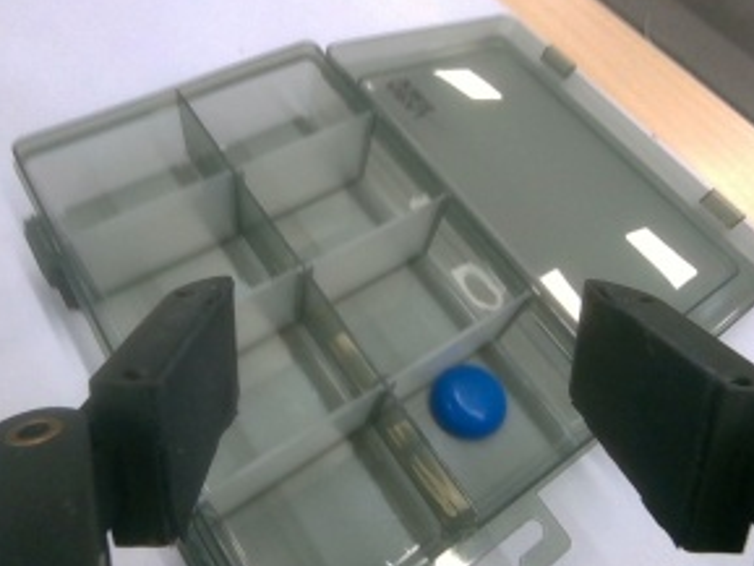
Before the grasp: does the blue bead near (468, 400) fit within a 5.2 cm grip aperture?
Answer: yes
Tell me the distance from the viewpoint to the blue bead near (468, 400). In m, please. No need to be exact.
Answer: 0.21 m.
